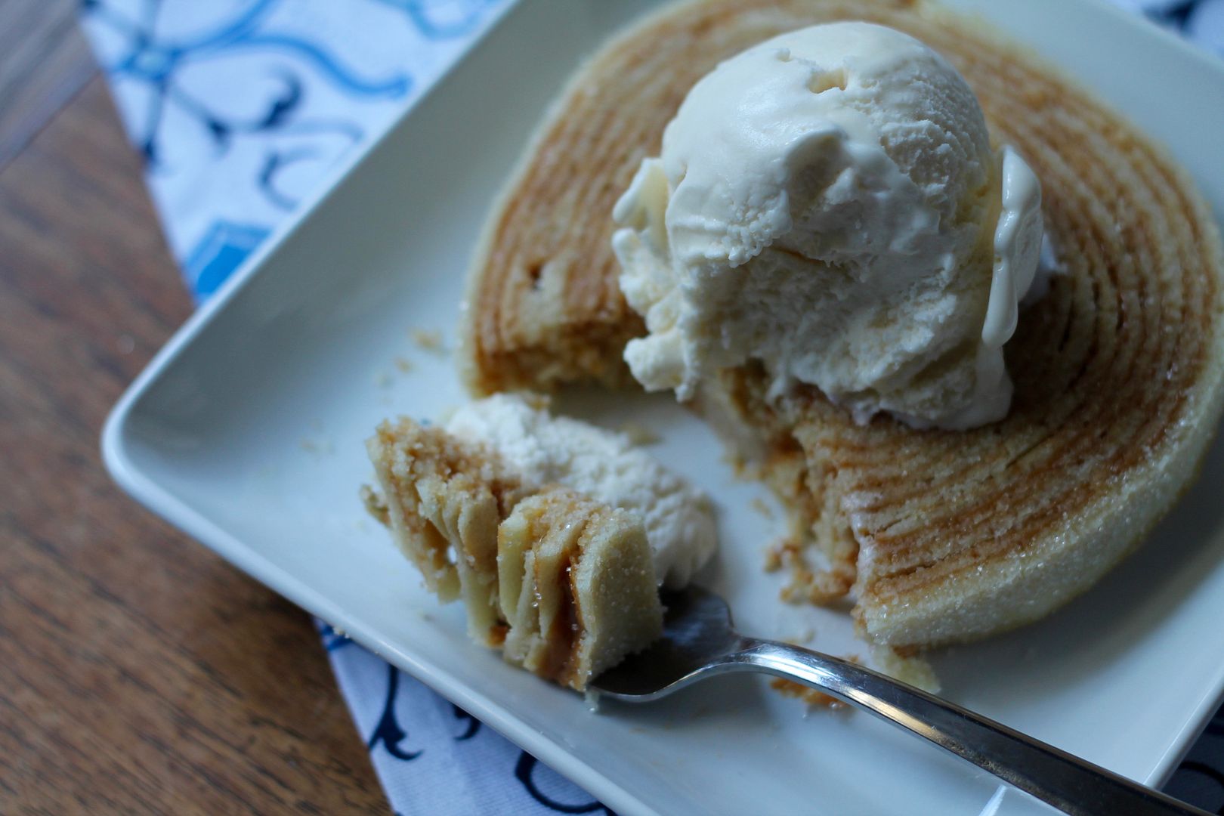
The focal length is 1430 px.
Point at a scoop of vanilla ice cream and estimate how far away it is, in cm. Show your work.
Position in the image: (834, 231)
Endpoints: (635, 176), (1028, 282)
Apparent size = √((1028 − 635)² + (282 − 176)²) = 407 px
Physical size ≈ 5.4 cm
Depth = focal length × physical size / apparent size = 1430 × 5.4 / 407 = 19.0 cm
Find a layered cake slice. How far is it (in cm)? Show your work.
Position in the image: (540, 531)
Endpoints: (369, 443), (657, 592)
Apparent size = √((657 − 369)² + (592 − 443)²) = 324 px
Physical size ≈ 4.5 cm
Depth = focal length × physical size / apparent size = 1430 × 4.5 / 324 = 19.9 cm
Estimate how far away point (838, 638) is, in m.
0.20
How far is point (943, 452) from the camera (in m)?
0.20
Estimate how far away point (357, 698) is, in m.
0.21
